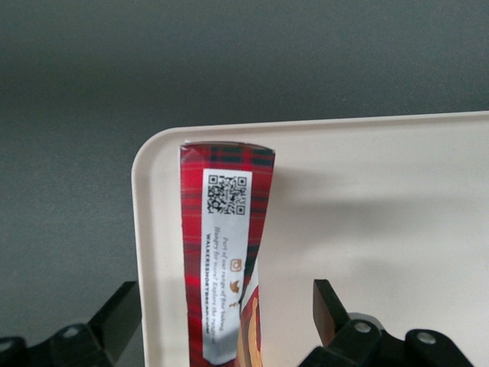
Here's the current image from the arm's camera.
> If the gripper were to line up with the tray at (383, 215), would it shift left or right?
That's right.
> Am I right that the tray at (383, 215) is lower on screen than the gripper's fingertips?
No.
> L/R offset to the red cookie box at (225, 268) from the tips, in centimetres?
0.4 cm to the right to line up with the red cookie box at (225, 268).
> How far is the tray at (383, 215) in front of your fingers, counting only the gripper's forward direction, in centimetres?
Still 6.8 cm.
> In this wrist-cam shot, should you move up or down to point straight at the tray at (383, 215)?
Shift up.
